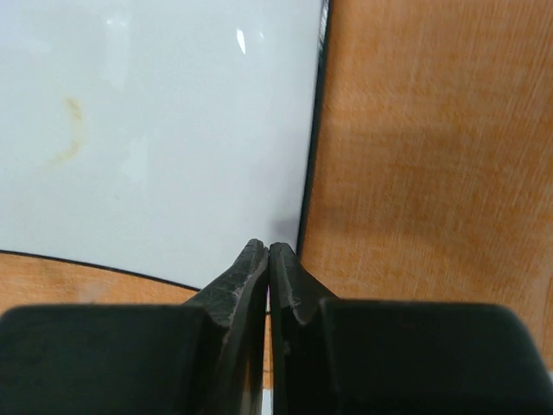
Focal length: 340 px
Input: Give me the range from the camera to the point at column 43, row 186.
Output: About 20.1 cm
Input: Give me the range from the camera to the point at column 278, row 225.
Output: About 17.8 cm
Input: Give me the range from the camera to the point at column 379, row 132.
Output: About 15.0 cm
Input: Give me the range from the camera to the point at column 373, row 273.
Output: About 17.8 cm
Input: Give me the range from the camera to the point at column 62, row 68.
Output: About 17.1 cm
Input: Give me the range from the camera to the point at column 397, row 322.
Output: About 3.2 cm
